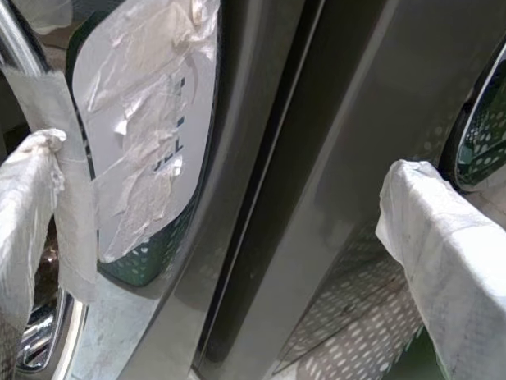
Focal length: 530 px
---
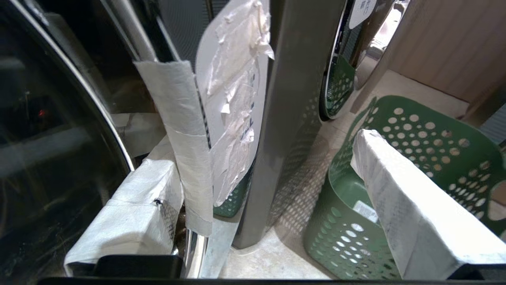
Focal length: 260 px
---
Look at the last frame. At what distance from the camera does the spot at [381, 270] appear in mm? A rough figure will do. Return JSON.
{"value_mm": 392}
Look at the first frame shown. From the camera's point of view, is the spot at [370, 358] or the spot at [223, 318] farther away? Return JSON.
{"value": "spot at [370, 358]"}
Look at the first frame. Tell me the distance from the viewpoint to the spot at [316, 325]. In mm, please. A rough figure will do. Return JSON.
{"value_mm": 612}
